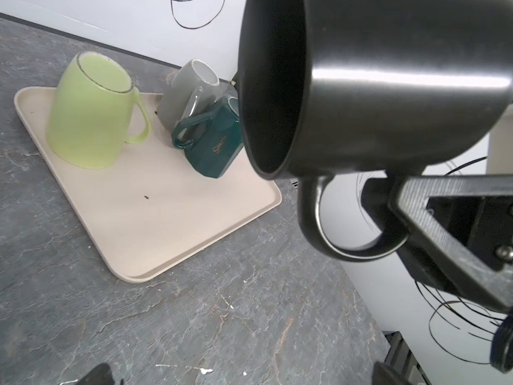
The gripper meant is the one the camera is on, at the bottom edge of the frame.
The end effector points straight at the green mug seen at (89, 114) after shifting 0.164 m left and 0.053 m up.
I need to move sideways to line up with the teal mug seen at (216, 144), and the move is 0.044 m left.
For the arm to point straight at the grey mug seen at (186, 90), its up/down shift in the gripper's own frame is 0.068 m up.
